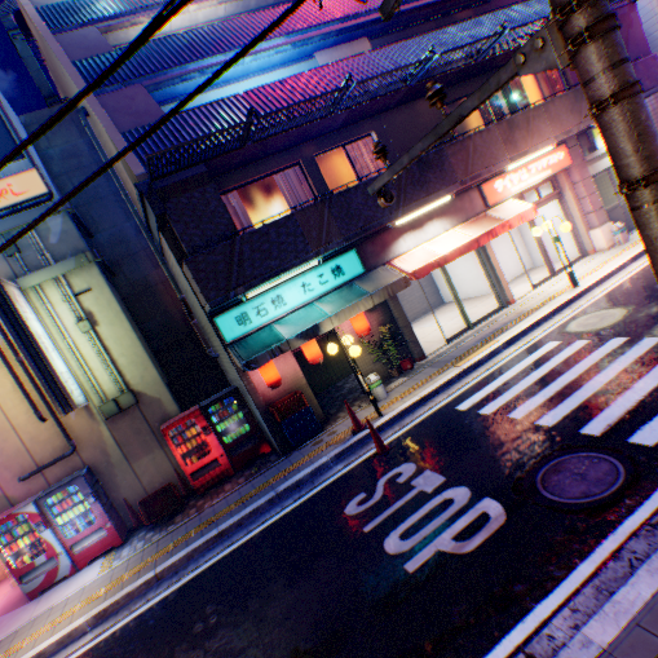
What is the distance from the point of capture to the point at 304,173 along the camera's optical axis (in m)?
11.9

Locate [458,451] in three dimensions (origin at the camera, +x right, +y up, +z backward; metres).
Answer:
(2.32, -2.21, -7.40)

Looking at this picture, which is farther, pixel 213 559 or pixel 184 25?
pixel 184 25

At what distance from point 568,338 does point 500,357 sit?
5.15ft

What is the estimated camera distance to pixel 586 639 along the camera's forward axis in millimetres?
3357

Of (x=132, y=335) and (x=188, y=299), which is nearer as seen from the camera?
(x=132, y=335)

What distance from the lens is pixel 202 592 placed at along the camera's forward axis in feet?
22.7

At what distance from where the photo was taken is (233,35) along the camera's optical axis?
12648 mm

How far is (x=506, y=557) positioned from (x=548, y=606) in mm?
780

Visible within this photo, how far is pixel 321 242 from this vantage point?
10.4 meters

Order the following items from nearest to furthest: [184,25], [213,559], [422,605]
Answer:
[422,605] → [213,559] → [184,25]

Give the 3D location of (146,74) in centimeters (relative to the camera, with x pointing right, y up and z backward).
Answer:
(-493, 686, -1132)

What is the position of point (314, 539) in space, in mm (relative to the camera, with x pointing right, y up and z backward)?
(-243, -3572, -6879)

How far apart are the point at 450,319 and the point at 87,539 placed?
13723mm

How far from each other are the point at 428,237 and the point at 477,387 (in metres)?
5.19

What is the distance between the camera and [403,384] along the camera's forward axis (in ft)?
38.2

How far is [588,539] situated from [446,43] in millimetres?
13751

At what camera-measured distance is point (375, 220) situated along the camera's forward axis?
10.9 m

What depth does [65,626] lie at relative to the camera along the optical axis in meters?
7.60

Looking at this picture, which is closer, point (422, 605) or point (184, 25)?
point (422, 605)

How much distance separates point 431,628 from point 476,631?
49 cm

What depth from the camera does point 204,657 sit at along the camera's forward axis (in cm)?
545

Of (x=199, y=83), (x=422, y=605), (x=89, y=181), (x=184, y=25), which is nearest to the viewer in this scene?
(x=89, y=181)
